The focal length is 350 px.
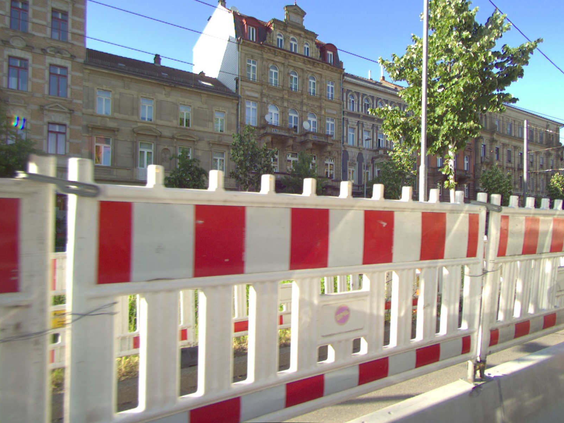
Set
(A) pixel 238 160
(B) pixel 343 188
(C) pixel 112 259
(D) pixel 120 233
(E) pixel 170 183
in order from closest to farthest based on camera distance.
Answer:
(C) pixel 112 259 < (A) pixel 238 160 < (D) pixel 120 233 < (E) pixel 170 183 < (B) pixel 343 188

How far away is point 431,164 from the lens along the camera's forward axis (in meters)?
44.8

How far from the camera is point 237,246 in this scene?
13297 mm

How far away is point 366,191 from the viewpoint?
3433 centimetres

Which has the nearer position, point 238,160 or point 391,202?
point 238,160

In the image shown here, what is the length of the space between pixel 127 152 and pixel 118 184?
2.48m

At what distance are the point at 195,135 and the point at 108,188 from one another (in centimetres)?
790

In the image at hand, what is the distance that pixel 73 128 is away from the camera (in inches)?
973

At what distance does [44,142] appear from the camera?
23.9 m

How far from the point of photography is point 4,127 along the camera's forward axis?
18.8 metres

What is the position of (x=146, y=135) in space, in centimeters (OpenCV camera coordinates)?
(-1061, -567, 2710)

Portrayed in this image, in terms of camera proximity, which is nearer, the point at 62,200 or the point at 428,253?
the point at 62,200

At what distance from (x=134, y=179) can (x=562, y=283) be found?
27622 millimetres

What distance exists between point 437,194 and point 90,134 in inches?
1576

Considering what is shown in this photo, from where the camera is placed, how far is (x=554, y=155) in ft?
202

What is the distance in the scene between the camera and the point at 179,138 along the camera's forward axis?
28424mm

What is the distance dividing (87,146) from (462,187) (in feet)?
150

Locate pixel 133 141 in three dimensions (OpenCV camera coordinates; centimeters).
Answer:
(-1139, -513, 2665)

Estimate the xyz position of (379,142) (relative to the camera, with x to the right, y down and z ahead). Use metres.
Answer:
(11.32, -7.69, 40.53)

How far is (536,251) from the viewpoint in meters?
2.49

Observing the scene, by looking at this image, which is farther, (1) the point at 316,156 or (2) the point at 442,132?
(1) the point at 316,156

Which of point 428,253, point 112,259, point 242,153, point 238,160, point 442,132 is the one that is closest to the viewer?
point 428,253

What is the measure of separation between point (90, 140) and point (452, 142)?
83.0 ft
